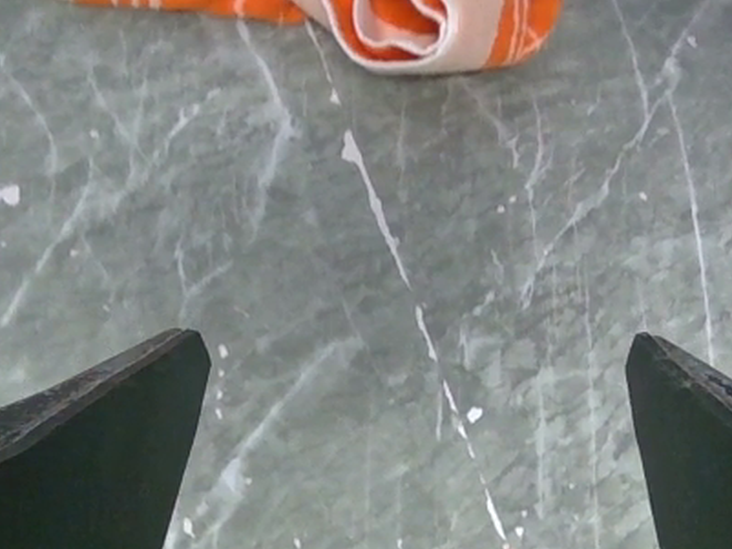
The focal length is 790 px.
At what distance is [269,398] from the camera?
389mm

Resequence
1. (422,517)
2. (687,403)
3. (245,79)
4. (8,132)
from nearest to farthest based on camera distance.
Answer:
(687,403)
(422,517)
(8,132)
(245,79)

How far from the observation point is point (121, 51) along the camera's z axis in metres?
0.455

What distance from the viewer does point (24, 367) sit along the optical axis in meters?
0.379

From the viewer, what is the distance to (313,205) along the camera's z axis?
0.433 m

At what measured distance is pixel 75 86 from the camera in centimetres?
44.2

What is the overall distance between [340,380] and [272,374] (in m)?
0.033

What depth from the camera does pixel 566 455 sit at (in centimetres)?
39.5

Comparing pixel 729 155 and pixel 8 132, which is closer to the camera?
pixel 8 132

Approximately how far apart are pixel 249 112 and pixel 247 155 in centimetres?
2.9

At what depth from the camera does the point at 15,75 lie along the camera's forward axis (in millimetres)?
440

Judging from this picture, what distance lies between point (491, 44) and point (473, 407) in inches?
7.78

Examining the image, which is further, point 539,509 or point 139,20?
point 139,20

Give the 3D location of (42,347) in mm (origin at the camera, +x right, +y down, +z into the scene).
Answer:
(-149, 34, 385)

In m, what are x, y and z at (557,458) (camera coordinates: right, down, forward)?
(0.098, 0.093, 0.394)

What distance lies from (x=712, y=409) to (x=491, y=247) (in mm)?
340

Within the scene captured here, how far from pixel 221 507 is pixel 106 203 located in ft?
0.542

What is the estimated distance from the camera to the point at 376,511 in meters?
0.373

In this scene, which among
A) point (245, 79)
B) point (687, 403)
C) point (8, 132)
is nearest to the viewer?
point (687, 403)

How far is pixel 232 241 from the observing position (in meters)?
0.419

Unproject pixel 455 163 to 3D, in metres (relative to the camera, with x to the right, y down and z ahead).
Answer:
(0.053, -0.065, 0.457)

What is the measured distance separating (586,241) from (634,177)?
0.059 metres

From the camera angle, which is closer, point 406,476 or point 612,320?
point 406,476
